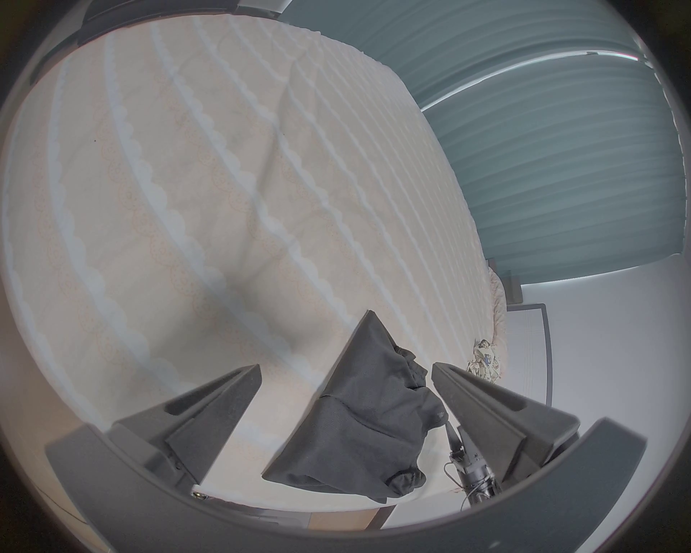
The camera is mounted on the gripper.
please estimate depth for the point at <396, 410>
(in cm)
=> Approx. 22.3cm
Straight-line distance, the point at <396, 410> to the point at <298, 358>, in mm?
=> Approx. 168mm
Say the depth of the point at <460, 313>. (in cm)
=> Approx. 54.6cm
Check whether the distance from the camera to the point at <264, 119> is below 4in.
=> No
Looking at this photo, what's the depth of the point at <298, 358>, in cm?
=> Approx. 17.0cm
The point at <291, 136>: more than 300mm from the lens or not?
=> No
